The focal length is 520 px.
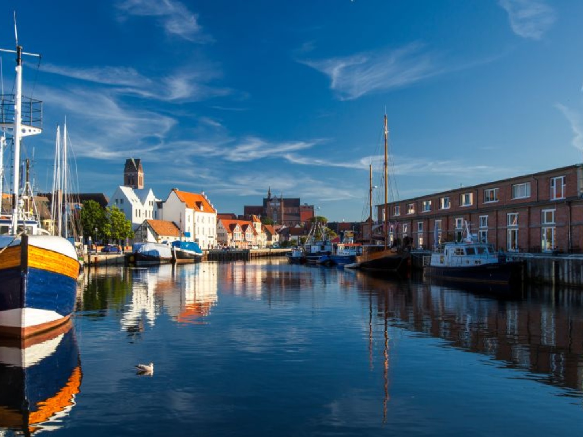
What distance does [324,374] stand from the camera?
14847 millimetres

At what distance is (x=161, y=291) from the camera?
128 ft

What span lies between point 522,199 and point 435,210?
1914 cm

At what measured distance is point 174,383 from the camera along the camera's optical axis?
1384 cm

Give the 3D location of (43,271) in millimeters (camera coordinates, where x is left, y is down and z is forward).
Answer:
(9173, 1975, 19202)

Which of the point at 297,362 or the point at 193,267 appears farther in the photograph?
the point at 193,267

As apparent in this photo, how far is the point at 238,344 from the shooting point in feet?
62.2

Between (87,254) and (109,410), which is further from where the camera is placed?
(87,254)

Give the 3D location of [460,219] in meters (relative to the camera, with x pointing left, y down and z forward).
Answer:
(-20.69, 0.08, 63.27)

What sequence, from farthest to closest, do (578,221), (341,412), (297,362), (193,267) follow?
(193,267)
(578,221)
(297,362)
(341,412)

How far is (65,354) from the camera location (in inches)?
680

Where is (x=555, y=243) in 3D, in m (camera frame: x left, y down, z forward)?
(-23.49, 2.21, 45.98)

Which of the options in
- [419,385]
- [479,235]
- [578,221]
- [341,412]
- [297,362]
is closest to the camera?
[341,412]

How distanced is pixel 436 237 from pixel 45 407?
60979mm

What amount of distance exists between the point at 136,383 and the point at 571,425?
1049 centimetres

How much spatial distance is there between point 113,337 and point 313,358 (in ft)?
27.6

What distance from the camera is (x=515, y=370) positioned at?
1516cm

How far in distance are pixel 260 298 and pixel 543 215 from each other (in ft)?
94.9

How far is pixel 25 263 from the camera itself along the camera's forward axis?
60.1 ft

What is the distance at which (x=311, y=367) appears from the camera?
15.6 metres

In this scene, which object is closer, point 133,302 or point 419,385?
point 419,385

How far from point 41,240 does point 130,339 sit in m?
4.93

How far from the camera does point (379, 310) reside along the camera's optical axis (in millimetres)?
28788
